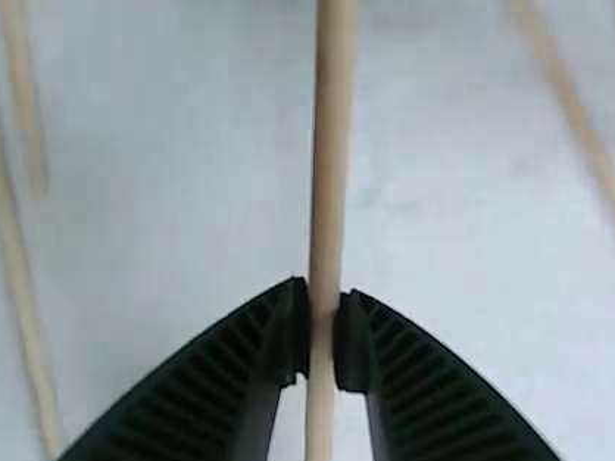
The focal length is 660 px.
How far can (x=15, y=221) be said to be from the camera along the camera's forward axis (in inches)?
8.28

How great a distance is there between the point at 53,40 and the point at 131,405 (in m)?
0.14

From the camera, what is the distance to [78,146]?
0.673ft

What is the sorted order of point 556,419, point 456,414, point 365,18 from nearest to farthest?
1. point 456,414
2. point 365,18
3. point 556,419

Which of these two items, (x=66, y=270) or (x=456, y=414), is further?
(x=66, y=270)

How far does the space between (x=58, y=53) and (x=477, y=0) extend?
0.12m

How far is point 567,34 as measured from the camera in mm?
196

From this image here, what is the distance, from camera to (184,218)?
0.687 feet

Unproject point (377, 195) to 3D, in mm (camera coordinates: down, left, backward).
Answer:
(-11, -22, -207)

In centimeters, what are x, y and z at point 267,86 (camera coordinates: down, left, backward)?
(-4.3, 1.2, -20.0)

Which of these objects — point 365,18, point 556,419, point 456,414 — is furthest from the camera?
point 556,419

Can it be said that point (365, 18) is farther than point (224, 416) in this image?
Yes

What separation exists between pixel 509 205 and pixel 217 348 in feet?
0.41

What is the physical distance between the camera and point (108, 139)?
20.5 centimetres

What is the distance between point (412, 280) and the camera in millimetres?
213

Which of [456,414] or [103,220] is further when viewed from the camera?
[103,220]

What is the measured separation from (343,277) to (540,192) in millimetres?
69

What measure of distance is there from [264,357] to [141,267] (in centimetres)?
11.0

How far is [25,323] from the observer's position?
0.712 ft

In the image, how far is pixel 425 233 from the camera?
21.0 centimetres

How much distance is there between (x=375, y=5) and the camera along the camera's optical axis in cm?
19.5

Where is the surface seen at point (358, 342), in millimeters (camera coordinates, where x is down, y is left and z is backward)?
(20, -9, -120)

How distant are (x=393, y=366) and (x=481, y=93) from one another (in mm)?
118
